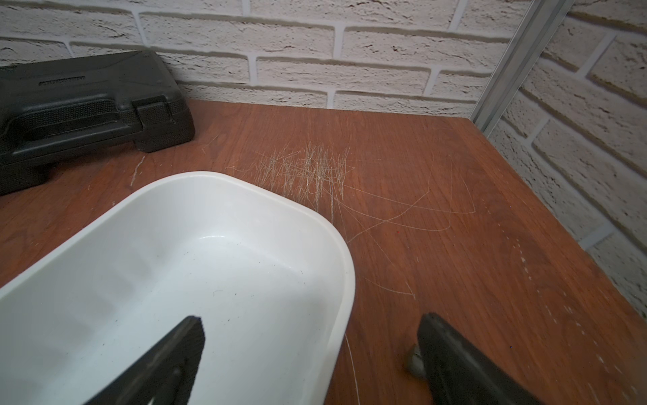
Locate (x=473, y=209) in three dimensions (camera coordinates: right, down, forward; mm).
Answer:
(184, 11, 258)

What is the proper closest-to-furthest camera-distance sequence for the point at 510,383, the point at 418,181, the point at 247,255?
the point at 510,383, the point at 247,255, the point at 418,181

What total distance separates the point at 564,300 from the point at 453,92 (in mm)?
337

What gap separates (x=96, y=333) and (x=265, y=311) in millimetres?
107

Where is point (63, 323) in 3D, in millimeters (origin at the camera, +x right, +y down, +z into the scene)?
(-149, 70, 136)

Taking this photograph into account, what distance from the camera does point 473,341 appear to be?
0.168 metres

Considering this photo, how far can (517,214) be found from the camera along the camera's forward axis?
0.257 m

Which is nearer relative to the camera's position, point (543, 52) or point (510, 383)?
point (510, 383)

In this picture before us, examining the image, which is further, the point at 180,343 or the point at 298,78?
the point at 298,78

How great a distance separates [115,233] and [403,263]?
8.84 inches

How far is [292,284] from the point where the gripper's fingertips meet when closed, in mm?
89

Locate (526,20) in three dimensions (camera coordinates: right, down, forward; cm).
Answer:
(32.0, -24.6, 33.7)

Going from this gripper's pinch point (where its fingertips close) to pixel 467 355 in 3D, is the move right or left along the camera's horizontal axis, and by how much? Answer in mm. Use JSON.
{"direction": "right", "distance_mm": 50}

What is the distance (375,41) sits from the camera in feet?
1.183

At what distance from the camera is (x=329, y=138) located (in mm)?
337

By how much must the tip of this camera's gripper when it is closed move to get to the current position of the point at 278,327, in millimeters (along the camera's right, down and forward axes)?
(-24, 35, 67)

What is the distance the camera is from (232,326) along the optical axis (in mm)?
161

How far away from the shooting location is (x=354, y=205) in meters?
0.250

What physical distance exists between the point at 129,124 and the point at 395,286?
320 millimetres

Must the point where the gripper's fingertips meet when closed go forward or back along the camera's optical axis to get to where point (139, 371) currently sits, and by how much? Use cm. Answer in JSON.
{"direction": "back", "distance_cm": 3.3}

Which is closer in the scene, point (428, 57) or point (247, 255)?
point (247, 255)

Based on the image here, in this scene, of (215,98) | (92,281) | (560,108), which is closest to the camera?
(92,281)

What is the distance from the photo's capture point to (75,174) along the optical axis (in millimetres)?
253

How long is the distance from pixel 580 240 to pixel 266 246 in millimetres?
387

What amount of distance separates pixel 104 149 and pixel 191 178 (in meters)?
0.204

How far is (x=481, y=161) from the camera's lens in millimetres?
323

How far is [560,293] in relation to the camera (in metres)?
0.198
